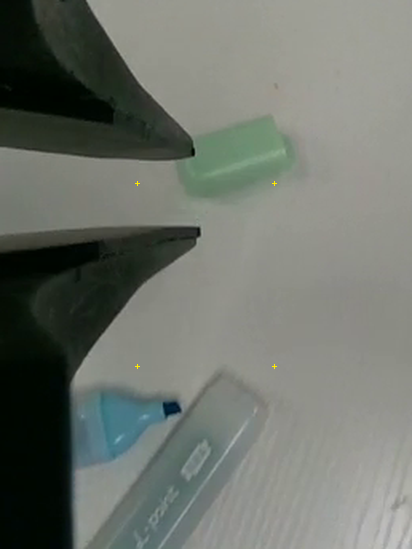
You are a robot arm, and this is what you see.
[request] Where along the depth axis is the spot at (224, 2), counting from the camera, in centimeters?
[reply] roughly 28 centimeters
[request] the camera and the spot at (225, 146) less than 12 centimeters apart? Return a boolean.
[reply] false
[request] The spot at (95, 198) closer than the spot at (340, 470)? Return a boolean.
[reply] false
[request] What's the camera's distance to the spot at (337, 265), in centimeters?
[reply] roughly 24 centimeters
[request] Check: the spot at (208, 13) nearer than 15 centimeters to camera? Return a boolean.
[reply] false
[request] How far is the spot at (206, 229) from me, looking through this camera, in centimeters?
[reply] roughly 25 centimeters
